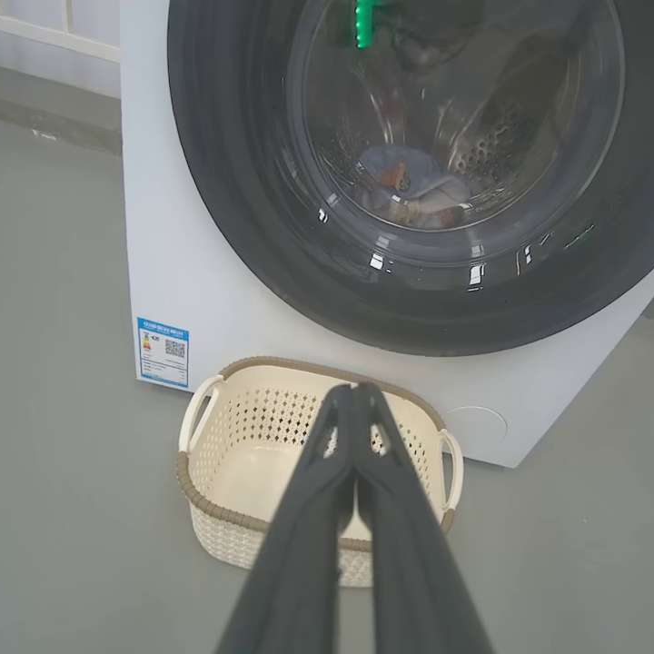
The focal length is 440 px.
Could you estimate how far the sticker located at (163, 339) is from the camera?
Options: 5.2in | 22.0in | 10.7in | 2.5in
22.0in

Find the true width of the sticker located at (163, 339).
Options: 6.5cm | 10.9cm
6.5cm

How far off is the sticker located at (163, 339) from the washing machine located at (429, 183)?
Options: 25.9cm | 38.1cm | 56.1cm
38.1cm

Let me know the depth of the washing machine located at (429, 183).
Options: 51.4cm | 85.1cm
51.4cm

